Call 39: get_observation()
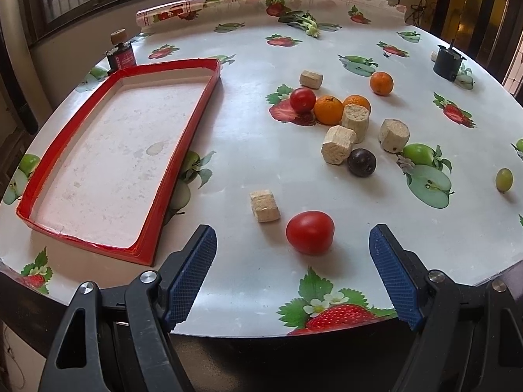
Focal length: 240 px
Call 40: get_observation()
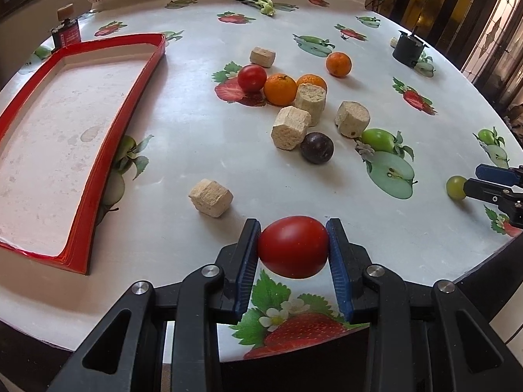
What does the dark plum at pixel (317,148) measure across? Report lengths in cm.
3
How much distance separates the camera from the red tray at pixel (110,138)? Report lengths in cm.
14
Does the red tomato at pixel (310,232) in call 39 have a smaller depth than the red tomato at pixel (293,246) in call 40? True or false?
False
